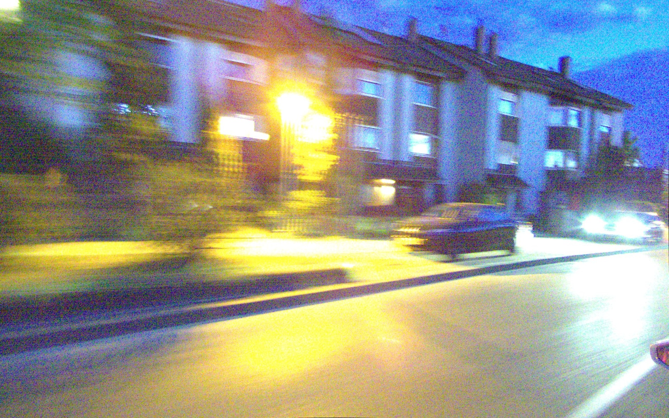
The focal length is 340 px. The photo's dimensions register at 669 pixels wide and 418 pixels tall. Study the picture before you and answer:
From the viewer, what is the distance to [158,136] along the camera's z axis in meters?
9.24

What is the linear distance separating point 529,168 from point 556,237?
6442 mm

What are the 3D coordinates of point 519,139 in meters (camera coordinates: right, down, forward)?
(10.93, -4.15, 20.54)

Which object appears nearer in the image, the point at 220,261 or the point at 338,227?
the point at 220,261

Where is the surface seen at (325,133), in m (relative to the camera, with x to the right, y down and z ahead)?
(-0.38, -2.45, 11.20)

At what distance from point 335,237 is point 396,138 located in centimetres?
835

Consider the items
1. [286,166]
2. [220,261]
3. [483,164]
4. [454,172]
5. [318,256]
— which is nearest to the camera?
[220,261]

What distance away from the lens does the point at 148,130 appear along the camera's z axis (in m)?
8.66

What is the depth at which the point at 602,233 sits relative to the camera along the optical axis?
52.8 ft

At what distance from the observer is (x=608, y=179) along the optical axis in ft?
64.3

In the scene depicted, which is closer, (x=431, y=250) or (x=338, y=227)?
(x=431, y=250)

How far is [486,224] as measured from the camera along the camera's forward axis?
9269 millimetres

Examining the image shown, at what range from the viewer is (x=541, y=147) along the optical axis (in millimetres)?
21588

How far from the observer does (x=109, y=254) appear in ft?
20.1

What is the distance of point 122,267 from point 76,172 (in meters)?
4.84

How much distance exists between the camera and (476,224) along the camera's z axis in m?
9.05

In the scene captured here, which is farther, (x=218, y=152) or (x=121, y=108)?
(x=218, y=152)

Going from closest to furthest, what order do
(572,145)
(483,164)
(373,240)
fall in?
(373,240) → (483,164) → (572,145)

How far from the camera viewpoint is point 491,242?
9390 mm

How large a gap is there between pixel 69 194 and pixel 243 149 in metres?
8.40

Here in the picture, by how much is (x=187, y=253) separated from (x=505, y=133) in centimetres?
1880

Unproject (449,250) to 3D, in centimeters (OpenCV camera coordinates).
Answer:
(277, 93, 848)

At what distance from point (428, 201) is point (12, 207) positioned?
14.1 meters
